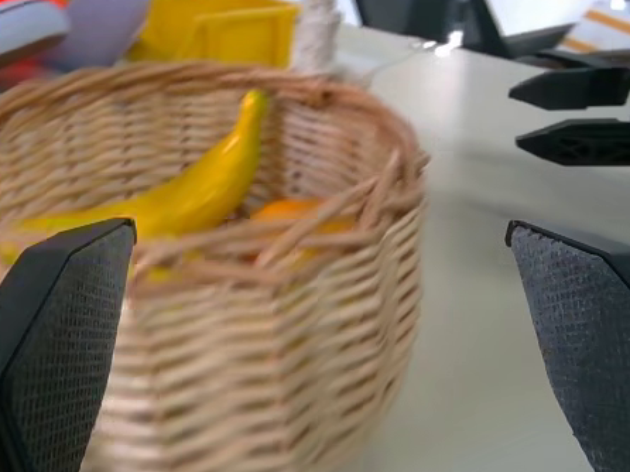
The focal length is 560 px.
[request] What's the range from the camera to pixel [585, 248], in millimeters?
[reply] Its depth is about 85 mm.
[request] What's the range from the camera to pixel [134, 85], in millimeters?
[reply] Its depth is about 284 mm.
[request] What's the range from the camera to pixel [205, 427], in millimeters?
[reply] Its depth is about 165 mm.
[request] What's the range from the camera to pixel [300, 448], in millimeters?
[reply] Its depth is about 175 mm.
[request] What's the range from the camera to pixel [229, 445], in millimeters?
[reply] Its depth is about 168 mm.
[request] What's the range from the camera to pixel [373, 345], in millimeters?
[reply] Its depth is about 179 mm.
